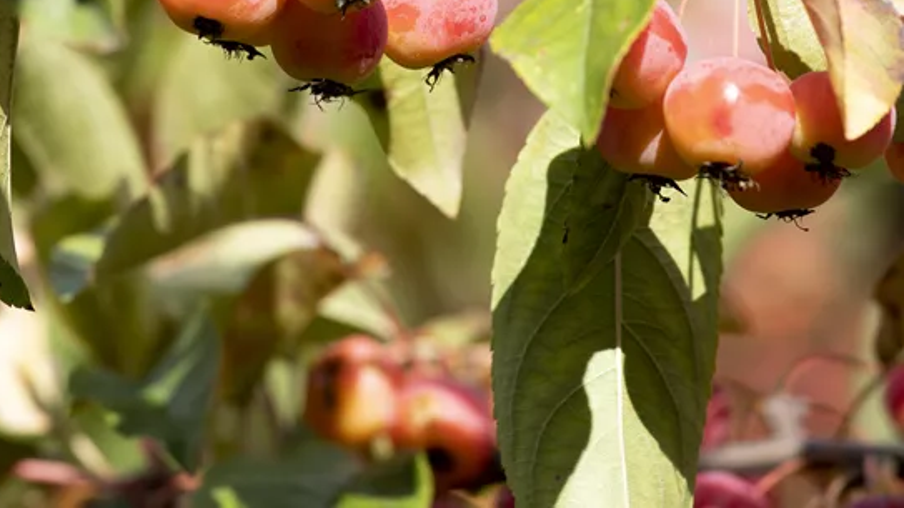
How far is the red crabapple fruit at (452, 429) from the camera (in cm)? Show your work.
Edge pixels: (444, 373), (444, 490)
Real size ≈ 2.0 cm
Apparent size = 490 - 373 = 117 px
Focal length ≈ 6680 px
Depth = focal length * real size / apparent size = 6680 * 2.0 / 117 = 114.2 cm
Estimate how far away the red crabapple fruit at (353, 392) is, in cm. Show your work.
Edge pixels: (355, 335), (355, 449)
Real size ≈ 2.0 cm
Apparent size = 449 - 335 = 114 px
Depth = focal length * real size / apparent size = 6680 * 2.0 / 114 = 117.2 cm
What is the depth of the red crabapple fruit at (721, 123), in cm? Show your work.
Edge pixels: (662, 114), (796, 114)
Real size ≈ 2.0 cm
Apparent size = 796 - 662 = 134 px
Depth = focal length * real size / apparent size = 6680 * 2.0 / 134 = 99.7 cm
